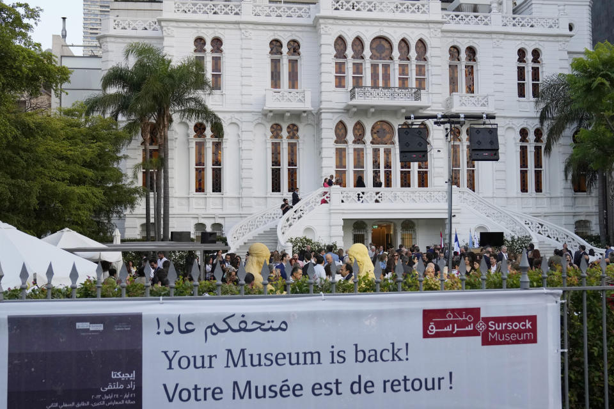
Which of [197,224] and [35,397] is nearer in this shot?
[35,397]

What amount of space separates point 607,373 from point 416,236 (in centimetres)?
2512

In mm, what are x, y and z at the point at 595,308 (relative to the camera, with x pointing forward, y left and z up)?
(6391, -2847, -1027)

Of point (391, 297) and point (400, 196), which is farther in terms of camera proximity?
point (400, 196)

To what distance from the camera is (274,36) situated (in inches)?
1312

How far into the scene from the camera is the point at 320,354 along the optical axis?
5.39 meters

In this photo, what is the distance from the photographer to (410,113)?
1305 inches

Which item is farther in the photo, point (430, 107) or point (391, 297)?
point (430, 107)

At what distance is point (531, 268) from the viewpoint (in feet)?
45.6

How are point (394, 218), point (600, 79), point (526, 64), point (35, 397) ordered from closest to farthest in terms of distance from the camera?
1. point (35, 397)
2. point (600, 79)
3. point (394, 218)
4. point (526, 64)

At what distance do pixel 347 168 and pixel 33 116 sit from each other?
15748 millimetres

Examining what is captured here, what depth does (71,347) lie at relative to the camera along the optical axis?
505cm

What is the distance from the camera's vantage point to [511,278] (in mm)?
6449

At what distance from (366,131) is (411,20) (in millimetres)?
6122

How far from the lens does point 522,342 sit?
222 inches

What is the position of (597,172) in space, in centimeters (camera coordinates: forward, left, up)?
(3272, -1471, 160)

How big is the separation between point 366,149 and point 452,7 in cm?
1376

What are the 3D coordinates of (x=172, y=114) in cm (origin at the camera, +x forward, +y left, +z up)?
(3197, 665, 447)

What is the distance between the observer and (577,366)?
642cm

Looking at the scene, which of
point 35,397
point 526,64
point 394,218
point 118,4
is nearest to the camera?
point 35,397

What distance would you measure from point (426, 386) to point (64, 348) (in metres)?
2.98

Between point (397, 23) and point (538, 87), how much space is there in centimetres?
877

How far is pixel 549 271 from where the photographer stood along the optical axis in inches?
247
